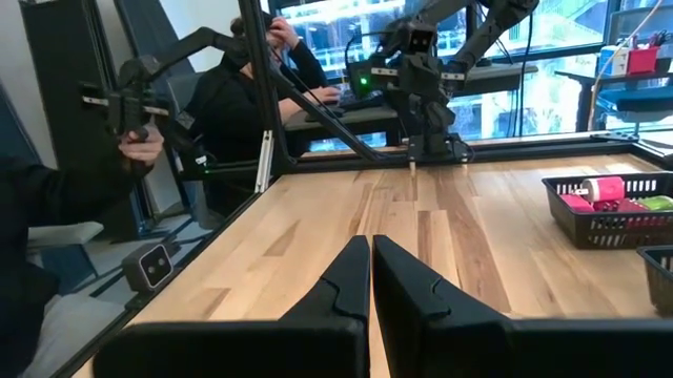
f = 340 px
point x=77, y=234 camera distance:
0.93 m
point x=606, y=298 depth estimate:
0.32 m
point x=61, y=176 depth:
0.61 m
point x=583, y=111 camera range:
2.65 m
3D distance between point x=387, y=252 and point x=522, y=81:
1.17 m
camera-to-point x=603, y=264 distance:
0.37 m
